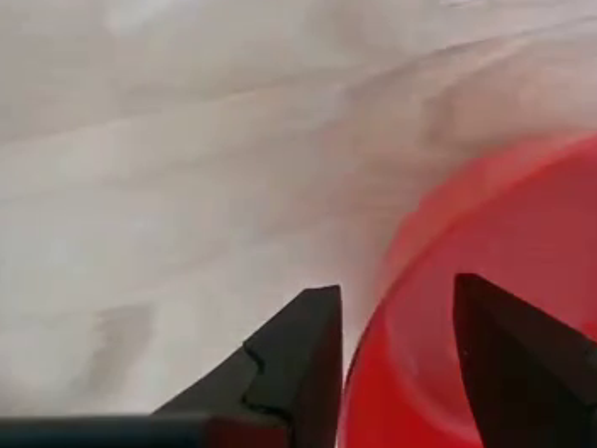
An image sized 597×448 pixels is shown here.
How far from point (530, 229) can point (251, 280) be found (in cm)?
6.8

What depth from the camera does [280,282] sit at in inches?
5.47

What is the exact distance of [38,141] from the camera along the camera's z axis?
0.12 meters

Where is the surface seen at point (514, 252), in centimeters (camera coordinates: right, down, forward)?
(5.1, 0.7, 12.6)

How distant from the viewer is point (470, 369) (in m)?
0.09

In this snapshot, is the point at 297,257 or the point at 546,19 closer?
the point at 546,19

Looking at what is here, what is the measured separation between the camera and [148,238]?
134mm

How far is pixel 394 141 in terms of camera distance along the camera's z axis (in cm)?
12.5

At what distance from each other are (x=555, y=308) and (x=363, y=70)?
0.243ft

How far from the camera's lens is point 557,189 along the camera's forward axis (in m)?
0.12

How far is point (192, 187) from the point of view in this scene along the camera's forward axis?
129 millimetres

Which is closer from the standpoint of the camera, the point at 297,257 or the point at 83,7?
the point at 83,7

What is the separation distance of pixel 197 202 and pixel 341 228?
35 millimetres

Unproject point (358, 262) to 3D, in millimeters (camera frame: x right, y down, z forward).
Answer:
(15, 9, 136)

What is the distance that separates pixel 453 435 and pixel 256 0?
0.12 meters

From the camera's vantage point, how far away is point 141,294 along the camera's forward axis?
139 millimetres

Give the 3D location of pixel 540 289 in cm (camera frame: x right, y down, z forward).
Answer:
(5.8, 1.6, 12.9)

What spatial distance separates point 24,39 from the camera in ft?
0.38

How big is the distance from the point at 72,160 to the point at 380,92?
0.07 meters

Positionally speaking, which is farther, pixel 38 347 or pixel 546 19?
pixel 38 347
